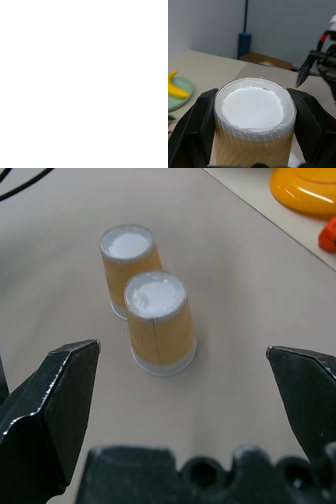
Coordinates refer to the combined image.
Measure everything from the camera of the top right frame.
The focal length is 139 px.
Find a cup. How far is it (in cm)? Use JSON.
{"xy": [253, 119], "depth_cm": 7.8}
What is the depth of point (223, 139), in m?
0.078
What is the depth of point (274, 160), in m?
0.078
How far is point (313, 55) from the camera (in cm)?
23.4
